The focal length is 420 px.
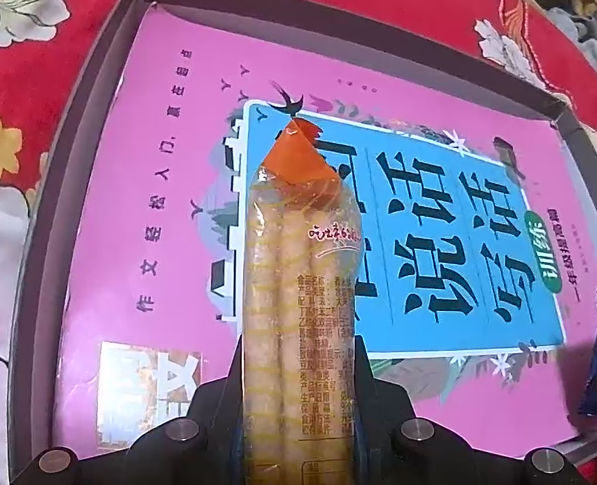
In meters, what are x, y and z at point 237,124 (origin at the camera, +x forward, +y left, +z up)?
(0.176, 0.026, 0.051)

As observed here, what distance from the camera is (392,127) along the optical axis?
21.0 centimetres

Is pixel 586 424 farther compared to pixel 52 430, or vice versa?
pixel 586 424

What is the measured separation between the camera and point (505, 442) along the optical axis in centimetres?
14.7

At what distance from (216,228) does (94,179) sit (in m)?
0.05

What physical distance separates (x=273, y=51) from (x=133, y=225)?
0.12 meters

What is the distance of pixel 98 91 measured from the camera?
14.1cm

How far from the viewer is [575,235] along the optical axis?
227 mm

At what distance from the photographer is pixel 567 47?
1.500 ft

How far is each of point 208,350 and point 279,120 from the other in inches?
4.25

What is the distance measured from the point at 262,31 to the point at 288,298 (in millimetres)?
164

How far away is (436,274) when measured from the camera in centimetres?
17.3

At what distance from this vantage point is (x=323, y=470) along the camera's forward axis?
84 millimetres

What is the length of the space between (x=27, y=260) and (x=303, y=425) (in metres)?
0.08

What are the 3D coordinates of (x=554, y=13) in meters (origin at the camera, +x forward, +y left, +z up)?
(1.172, -0.927, 0.833)

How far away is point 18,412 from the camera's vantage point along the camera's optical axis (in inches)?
3.08

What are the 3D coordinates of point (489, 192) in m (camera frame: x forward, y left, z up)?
(0.214, -0.104, 0.027)

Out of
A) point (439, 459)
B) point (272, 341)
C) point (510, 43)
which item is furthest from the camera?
point (510, 43)

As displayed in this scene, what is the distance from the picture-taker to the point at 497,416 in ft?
0.49

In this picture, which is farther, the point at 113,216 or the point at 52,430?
the point at 113,216

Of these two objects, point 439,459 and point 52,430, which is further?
point 52,430

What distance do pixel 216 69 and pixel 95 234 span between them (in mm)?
100

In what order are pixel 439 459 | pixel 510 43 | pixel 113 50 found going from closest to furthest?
pixel 439 459 < pixel 113 50 < pixel 510 43
